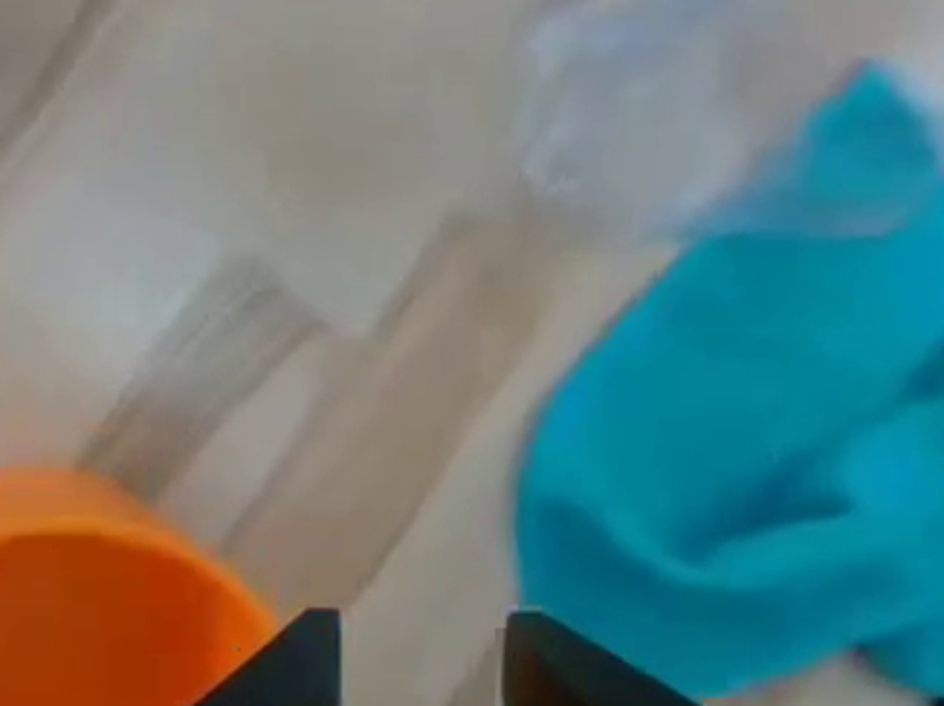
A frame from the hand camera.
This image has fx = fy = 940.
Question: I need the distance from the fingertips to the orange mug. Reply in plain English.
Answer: Measured at the fingertips, my distance to the orange mug is 14.3 cm.

